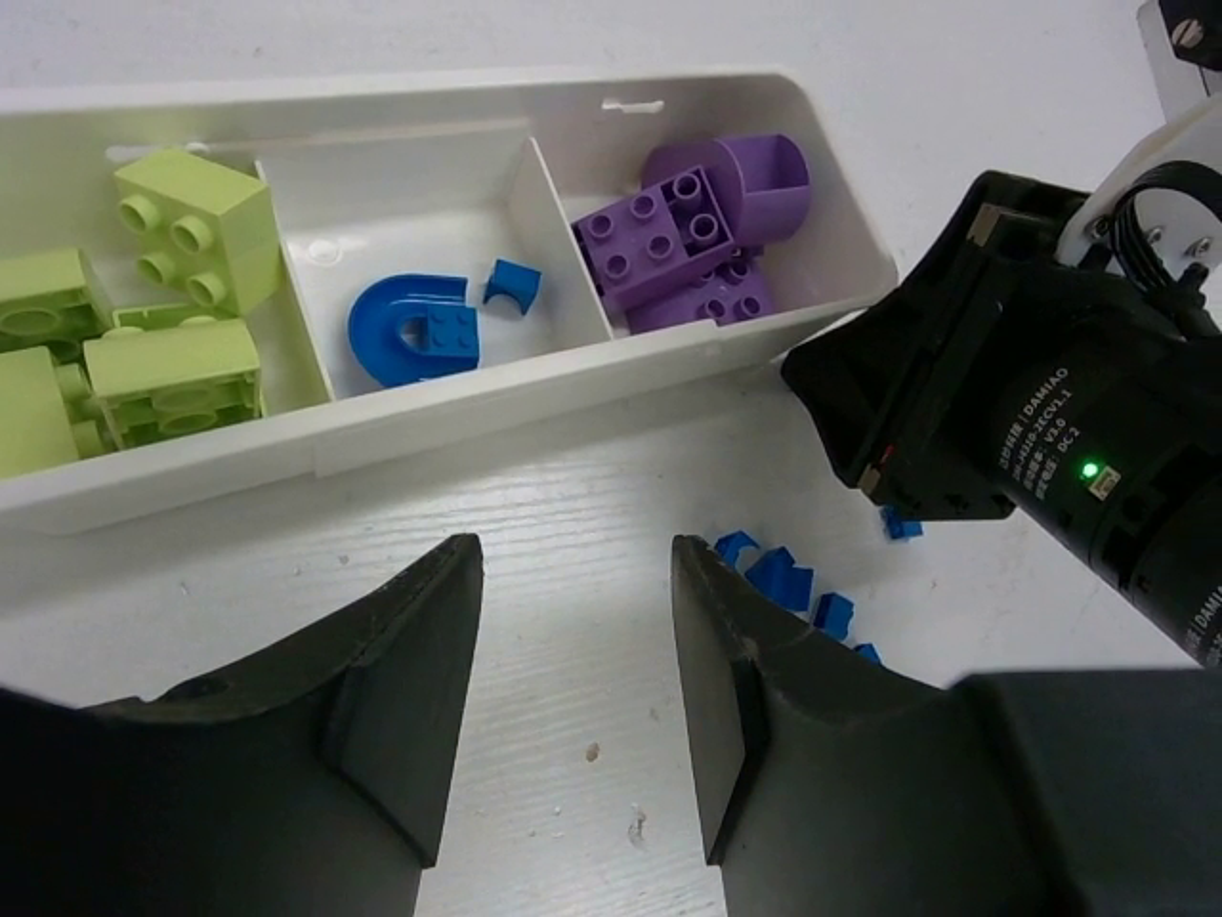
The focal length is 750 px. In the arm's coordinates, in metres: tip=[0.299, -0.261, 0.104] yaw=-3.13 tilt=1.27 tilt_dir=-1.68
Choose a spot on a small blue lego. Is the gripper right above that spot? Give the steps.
Small blue lego: at (516, 281)
Going straight down, the gripper lands at: (487, 622)
Gap right in the picture ≈ -0.001 m
Gap up in the picture ≈ 0.110 m
Picture right, in the arm's axes = (cos(yaw), sin(yaw)) = (cos(-3.13), sin(-3.13)) = (-1.000, -0.012)
Picture up, in the arm's axes = (-sin(yaw), cos(yaw)) = (0.012, -1.000)
Move = gap right · picture right + gap up · picture up = -0.001 · (-1.000, -0.012) + 0.110 · (0.012, -1.000) = (0.002, -0.110) m
New position = tip + move = (0.299, -0.261) + (0.002, -0.110) = (0.301, -0.371) m
Distance to move = √(0.002² + (-0.110)²) = 0.110 m
Lined up (within 0.02 m)? 0.110 ≥ 0.02, so no
